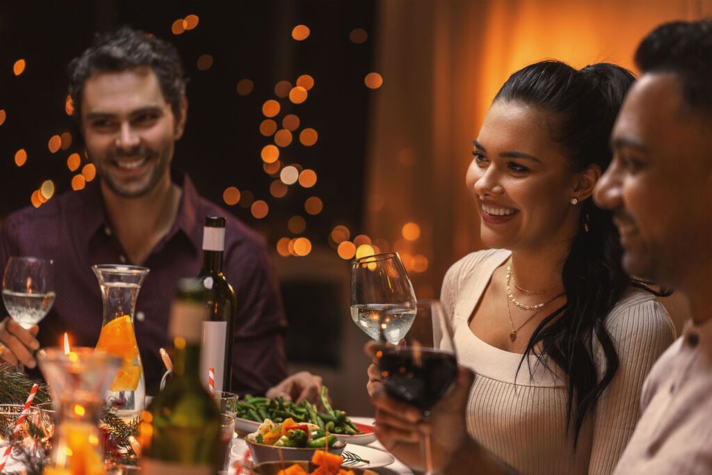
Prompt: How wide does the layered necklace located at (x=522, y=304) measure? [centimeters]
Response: I'd say 12.4 cm.

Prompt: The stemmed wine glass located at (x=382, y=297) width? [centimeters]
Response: It's about 8.8 cm across.

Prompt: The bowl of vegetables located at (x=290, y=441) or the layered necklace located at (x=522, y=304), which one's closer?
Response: Looks like the bowl of vegetables.

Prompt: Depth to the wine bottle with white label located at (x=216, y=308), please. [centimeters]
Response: About 171.0 cm.

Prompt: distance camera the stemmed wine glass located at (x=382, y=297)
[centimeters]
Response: The depth is 158.1 cm.

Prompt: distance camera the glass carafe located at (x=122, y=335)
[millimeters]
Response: Roughly 1612 mm.

